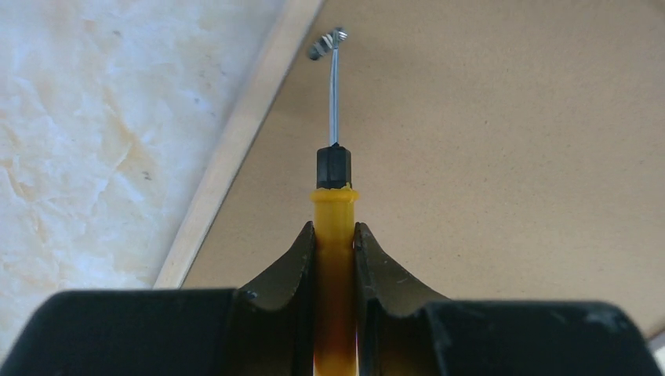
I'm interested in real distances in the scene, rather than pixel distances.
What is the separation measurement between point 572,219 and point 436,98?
0.115m

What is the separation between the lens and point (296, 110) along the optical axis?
0.623ft

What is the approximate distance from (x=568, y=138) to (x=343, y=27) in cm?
13.7

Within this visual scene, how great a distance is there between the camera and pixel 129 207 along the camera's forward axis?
0.236 metres

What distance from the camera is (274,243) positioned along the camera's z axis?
229mm

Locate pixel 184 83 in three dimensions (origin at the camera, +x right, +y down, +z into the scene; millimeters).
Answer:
(-90, -61, 198)

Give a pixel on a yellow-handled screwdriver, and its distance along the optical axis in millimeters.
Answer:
(336,205), 125 millimeters

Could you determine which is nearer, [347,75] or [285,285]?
[285,285]

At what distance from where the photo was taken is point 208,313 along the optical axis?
0.037 metres

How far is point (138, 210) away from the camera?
237mm

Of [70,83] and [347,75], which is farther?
[70,83]

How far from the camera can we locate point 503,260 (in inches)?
8.67

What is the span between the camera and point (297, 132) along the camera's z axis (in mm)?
195

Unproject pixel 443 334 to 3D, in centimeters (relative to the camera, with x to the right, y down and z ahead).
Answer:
(1.3, 1.7, 4.0)

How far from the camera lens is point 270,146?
7.89 inches

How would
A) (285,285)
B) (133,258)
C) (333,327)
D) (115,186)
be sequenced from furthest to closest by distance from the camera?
1. (133,258)
2. (115,186)
3. (333,327)
4. (285,285)

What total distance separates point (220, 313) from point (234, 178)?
0.181 meters

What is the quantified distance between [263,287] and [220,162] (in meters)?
0.133
